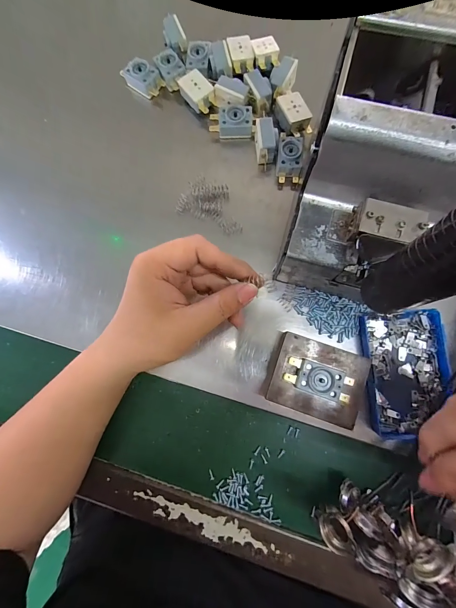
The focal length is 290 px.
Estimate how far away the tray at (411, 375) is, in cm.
26.7
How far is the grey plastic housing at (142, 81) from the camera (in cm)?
34.1
